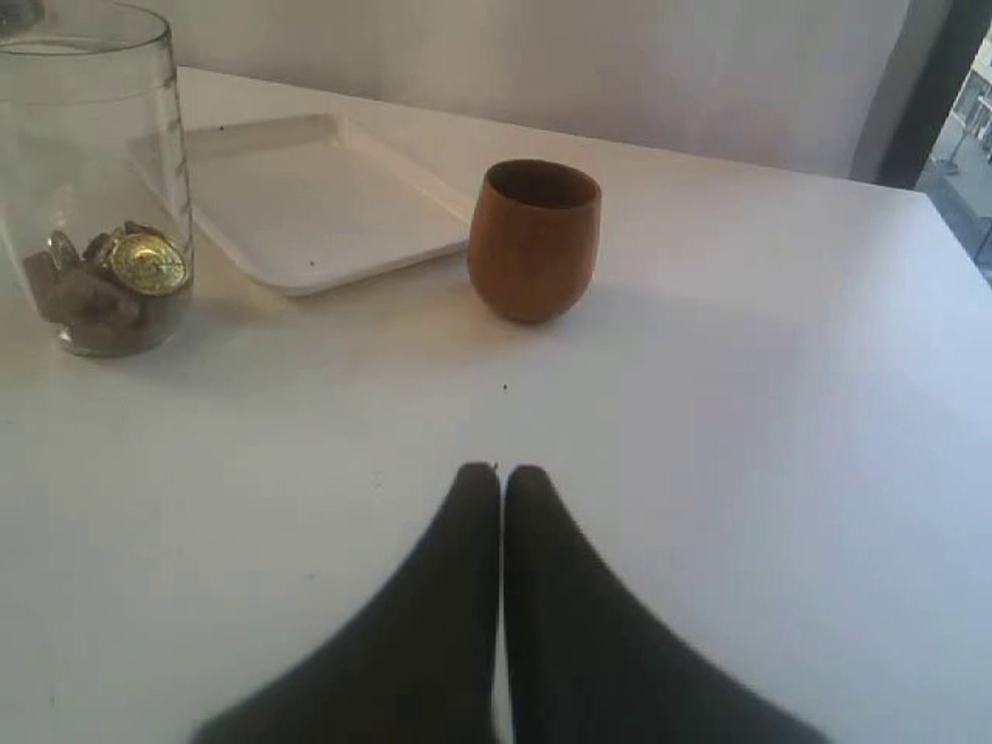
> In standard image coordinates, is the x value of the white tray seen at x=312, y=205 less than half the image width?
yes
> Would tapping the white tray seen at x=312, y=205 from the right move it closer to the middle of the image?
no
